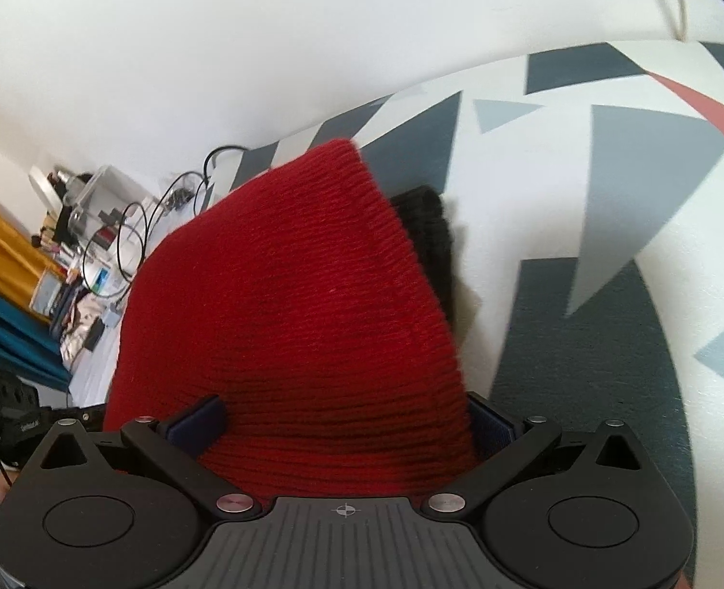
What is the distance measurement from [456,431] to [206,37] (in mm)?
455

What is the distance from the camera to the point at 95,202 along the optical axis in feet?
2.307

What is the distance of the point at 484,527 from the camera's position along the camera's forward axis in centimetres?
4.7

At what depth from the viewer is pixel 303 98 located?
0.378 metres

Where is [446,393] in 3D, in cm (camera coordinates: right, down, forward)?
(2.6, 3.0, 10.4)

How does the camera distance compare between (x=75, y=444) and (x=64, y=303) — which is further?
(x=64, y=303)

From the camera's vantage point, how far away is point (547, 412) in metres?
0.124

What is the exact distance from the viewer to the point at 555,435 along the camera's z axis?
7.6 cm

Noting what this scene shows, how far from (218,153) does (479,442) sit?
1.881ft

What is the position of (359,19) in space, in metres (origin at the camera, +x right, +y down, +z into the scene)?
(0.002, -0.262, 0.266)

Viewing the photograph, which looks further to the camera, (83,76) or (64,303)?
(64,303)

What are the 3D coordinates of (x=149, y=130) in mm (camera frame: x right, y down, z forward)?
(-369, -296, 504)

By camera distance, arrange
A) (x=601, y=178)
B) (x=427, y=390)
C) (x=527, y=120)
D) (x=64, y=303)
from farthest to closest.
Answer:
(x=64, y=303) → (x=527, y=120) → (x=601, y=178) → (x=427, y=390)

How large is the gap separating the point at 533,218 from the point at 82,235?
39.56 inches

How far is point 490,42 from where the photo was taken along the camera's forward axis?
0.248 metres

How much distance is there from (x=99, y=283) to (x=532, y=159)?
3.482 ft

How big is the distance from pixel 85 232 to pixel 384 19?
880 millimetres

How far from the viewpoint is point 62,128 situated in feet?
1.814

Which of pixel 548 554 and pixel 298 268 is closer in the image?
pixel 548 554

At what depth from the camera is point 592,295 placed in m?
0.134

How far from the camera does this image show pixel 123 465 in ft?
0.227

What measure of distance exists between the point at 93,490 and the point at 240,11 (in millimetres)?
416

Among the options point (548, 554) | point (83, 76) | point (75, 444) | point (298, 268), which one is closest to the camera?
point (548, 554)
